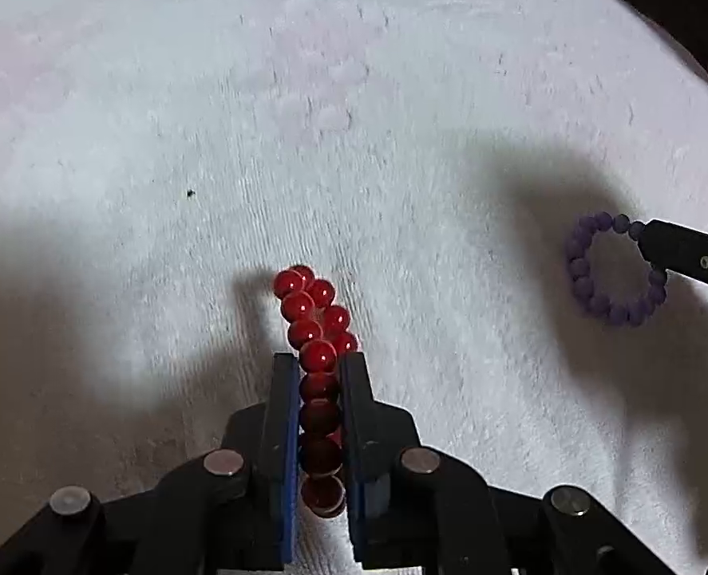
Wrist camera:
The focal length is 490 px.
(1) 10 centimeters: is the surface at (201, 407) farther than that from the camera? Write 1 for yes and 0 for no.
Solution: 1
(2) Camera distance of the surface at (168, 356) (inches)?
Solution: 5.6 inches.
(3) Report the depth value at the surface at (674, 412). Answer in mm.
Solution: Roughly 177 millimeters.
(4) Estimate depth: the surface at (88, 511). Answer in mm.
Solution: I'd say 63 millimeters.
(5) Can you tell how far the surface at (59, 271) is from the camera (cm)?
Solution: Depth: 14.6 centimeters.
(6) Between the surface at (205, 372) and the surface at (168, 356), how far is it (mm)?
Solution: roughly 13 millimeters
